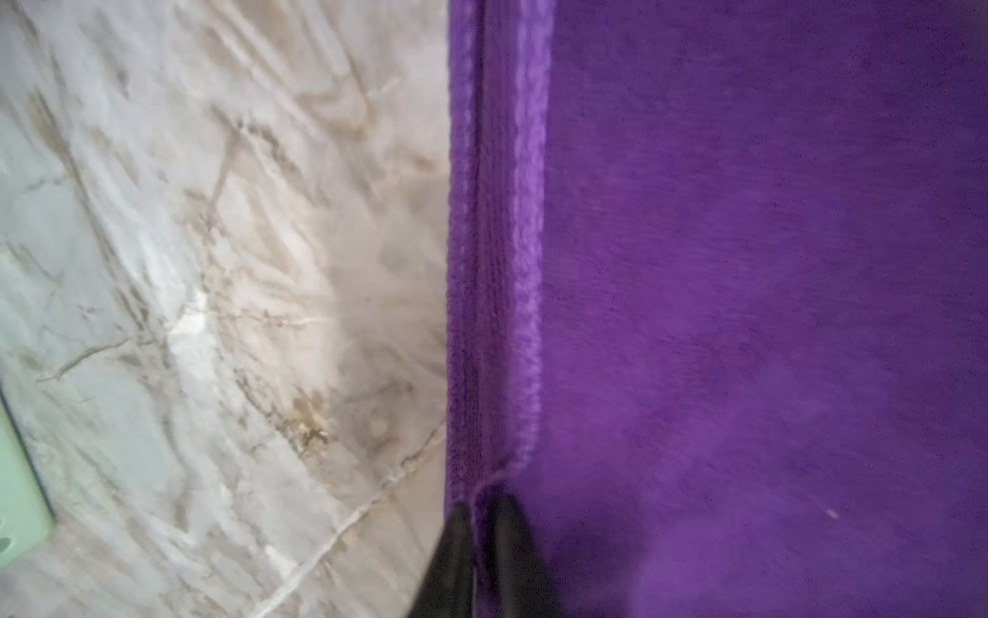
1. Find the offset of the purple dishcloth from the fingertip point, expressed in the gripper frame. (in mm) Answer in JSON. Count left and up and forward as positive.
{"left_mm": -53, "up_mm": 34, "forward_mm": -2}
